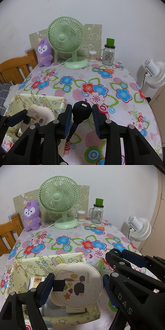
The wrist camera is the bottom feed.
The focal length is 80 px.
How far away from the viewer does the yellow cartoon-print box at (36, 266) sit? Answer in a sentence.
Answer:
The yellow cartoon-print box at (36, 266) has a depth from the camera of 17.7 cm.
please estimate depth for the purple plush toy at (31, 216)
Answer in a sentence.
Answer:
In this image, the depth of the purple plush toy at (31, 216) is roughly 40.2 cm.
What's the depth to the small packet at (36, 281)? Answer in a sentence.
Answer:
The small packet at (36, 281) appears at a camera distance of 18.4 cm.
